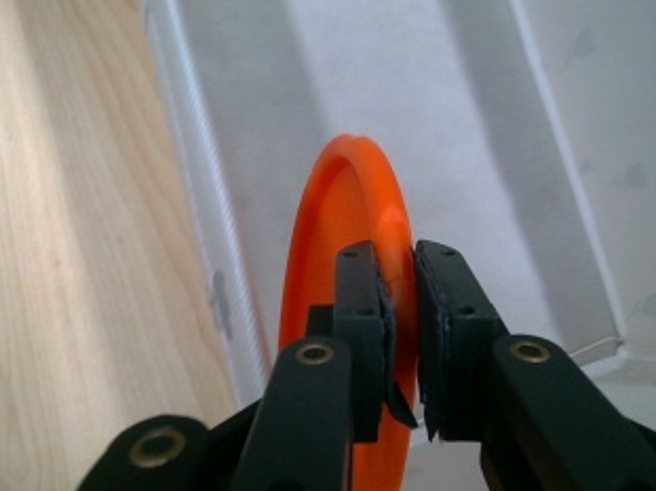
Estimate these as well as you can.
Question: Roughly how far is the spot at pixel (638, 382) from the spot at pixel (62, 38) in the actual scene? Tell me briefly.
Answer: Looks like 0.448 m.

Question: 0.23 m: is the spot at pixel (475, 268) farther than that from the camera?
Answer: Yes.

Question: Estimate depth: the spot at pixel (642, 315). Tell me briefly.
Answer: Depth: 0.315 m.

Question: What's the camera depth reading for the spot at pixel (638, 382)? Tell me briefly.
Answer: Its depth is about 0.302 m.

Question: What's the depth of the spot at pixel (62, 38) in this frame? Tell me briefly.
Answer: 0.306 m, roughly.

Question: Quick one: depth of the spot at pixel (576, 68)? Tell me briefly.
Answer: It's 0.324 m away.

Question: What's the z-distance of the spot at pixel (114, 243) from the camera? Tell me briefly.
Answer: Depth: 0.292 m.

